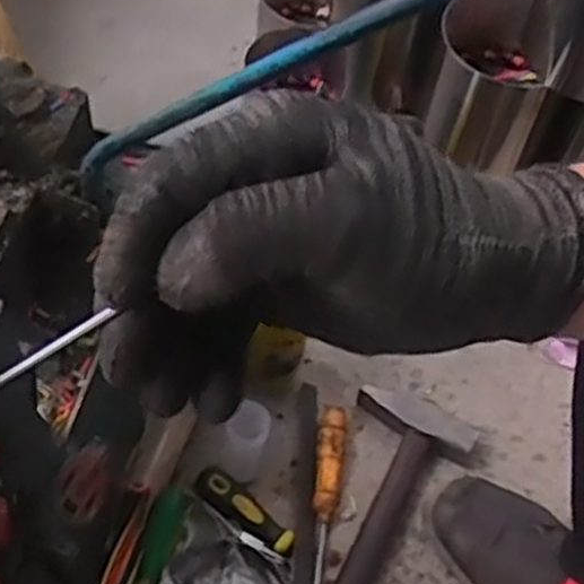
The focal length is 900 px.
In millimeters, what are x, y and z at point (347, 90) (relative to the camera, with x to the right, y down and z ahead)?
(56, -203, 950)

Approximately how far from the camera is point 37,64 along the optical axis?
1187mm

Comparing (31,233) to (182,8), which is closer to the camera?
(31,233)

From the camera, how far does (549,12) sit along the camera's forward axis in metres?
0.783

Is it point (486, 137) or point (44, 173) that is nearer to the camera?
point (44, 173)

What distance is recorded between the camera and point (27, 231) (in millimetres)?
587

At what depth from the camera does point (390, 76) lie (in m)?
0.943

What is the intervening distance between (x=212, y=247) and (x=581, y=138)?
58.4 cm

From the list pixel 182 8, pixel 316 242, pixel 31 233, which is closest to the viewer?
pixel 316 242

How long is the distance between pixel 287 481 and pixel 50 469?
32.2 centimetres

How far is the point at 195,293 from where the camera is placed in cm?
26.9

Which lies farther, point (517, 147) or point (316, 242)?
point (517, 147)

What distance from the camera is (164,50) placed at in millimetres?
1183

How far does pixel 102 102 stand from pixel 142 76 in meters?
0.061

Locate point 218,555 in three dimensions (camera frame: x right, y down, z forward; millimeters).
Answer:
(-64, 229, 763)

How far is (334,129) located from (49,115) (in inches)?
16.10

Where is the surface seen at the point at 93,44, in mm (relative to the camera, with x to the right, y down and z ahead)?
(-256, -314, 1188)

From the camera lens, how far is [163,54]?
46.34 inches

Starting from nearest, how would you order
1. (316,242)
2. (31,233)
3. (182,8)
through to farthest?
1. (316,242)
2. (31,233)
3. (182,8)

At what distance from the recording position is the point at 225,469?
2.820ft

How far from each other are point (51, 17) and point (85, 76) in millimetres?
109

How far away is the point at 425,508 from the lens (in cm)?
85.2

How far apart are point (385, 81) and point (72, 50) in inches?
18.17
